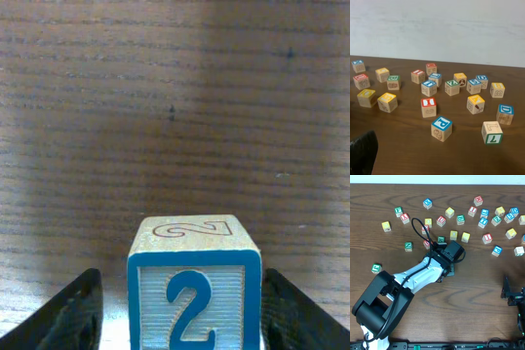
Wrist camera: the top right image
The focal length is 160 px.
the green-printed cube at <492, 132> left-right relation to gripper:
right
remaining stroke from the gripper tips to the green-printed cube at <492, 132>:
15.2 centimetres
